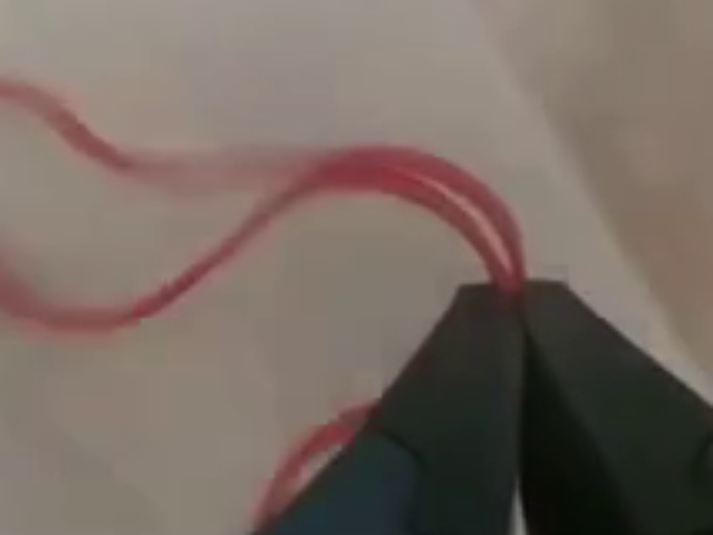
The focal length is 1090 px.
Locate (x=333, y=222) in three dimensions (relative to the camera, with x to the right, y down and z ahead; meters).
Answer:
(-0.003, -0.006, 0.137)

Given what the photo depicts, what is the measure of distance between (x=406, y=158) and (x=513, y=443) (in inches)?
2.59

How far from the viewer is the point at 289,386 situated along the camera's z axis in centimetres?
14.1

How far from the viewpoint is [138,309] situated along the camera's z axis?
138mm

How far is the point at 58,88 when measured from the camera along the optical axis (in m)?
0.13

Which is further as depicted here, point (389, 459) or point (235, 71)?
point (235, 71)

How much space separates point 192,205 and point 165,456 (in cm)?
3.3

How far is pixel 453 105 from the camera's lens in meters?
0.14

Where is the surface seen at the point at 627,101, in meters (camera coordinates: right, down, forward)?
(0.035, -0.021, 0.136)

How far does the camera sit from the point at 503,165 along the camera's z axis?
0.14 meters

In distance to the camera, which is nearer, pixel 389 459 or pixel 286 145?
pixel 389 459

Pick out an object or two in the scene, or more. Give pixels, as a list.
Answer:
- red rubber band (189,212)

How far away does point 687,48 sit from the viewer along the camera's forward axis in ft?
0.44

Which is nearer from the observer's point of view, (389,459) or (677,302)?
(389,459)

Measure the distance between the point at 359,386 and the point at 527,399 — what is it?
58mm

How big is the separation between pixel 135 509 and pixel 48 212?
1.57 inches

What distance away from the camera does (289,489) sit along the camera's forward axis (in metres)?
0.14

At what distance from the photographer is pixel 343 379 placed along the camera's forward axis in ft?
0.46
